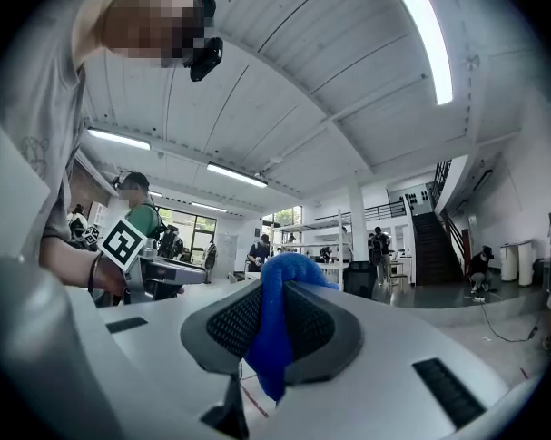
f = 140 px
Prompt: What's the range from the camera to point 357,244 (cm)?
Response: Close to 231.1 cm.

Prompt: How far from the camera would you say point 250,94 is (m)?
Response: Approximately 1.227 m.

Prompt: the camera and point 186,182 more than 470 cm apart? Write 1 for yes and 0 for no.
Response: 0

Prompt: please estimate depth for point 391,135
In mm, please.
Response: It's roughly 1490 mm from the lens.

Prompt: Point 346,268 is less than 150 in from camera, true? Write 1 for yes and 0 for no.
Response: 1

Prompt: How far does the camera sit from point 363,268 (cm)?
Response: It's 186.9 cm away.

